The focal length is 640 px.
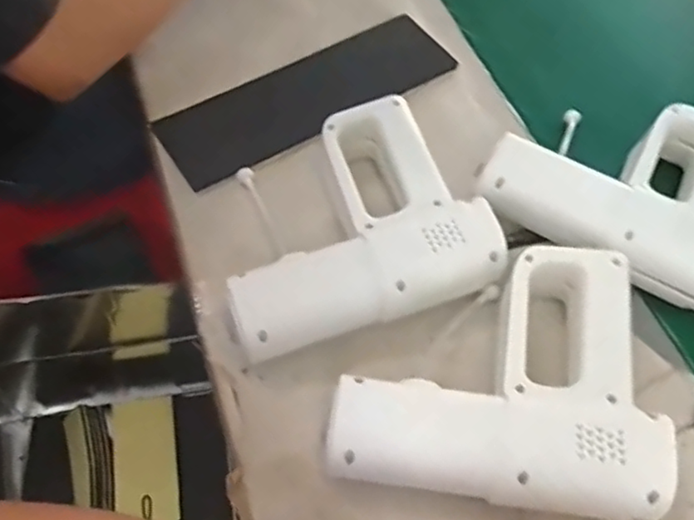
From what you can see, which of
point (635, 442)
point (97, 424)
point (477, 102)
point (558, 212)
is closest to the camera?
point (635, 442)

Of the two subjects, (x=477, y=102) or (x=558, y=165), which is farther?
(x=477, y=102)

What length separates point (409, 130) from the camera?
21.60 inches

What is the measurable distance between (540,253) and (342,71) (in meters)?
0.32

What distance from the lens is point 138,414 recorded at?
3.847 feet

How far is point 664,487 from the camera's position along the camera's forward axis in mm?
394

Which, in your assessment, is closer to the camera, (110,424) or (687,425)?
(687,425)

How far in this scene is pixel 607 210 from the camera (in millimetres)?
518

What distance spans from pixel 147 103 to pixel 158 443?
715 mm

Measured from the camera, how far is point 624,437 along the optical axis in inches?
15.82

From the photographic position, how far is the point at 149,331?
1.02 meters

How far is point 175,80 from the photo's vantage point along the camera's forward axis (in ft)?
2.31

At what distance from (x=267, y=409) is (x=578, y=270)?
0.830 feet

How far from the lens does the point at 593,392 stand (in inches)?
17.12

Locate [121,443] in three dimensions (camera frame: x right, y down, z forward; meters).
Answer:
(-0.415, 0.338, 1.167)

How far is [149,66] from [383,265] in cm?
36.9

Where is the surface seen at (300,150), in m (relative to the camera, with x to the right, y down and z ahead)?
(-0.043, -0.101, 0.593)

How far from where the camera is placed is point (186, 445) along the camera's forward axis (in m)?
1.18

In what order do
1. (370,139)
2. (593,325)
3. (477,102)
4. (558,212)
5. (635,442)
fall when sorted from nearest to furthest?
(635,442), (593,325), (558,212), (370,139), (477,102)

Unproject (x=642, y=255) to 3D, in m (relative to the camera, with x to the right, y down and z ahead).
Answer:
(0.229, -0.004, 0.512)

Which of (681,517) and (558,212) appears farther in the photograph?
(558,212)

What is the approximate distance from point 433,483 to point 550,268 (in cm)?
19.0

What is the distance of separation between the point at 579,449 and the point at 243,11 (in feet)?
1.85
